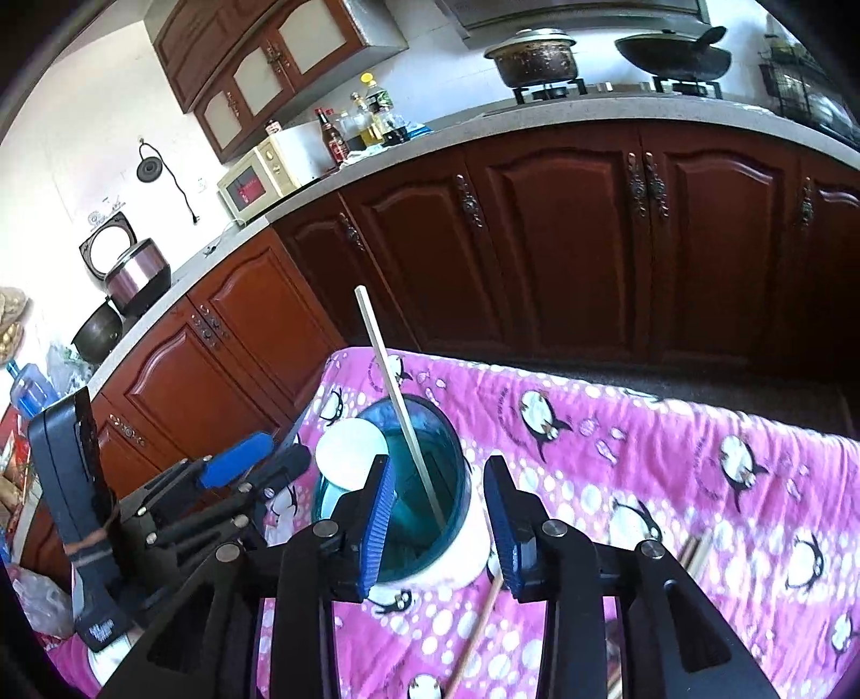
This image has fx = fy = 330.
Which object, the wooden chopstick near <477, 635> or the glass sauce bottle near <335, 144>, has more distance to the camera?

The glass sauce bottle sits farther back.

